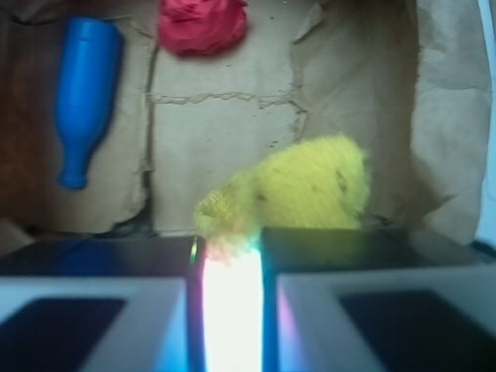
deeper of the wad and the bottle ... the bottle
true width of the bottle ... 4 cm
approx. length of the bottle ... 11 cm
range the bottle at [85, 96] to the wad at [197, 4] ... 9 cm
